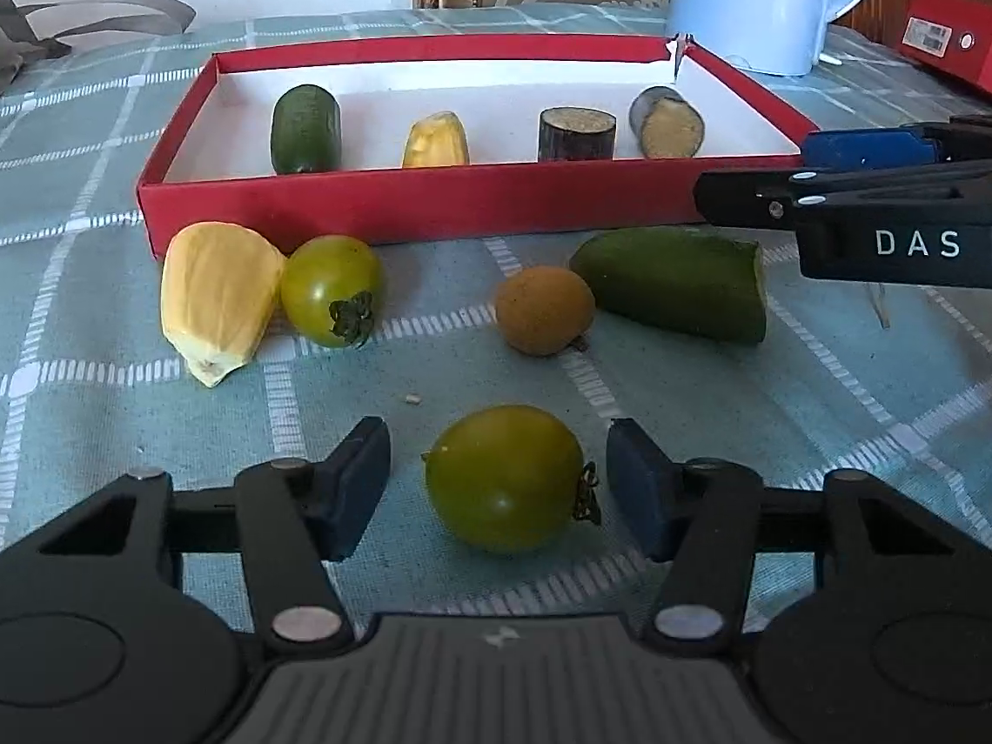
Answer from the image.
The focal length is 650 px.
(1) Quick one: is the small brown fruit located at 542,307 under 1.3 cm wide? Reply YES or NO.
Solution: NO
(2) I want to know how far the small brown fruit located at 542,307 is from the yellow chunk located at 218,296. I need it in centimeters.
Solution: 9.6 cm
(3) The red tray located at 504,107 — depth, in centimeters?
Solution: 37.7 cm
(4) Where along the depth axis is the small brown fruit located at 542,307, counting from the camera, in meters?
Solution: 0.197 m
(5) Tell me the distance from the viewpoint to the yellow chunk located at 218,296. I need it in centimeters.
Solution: 17.5 cm
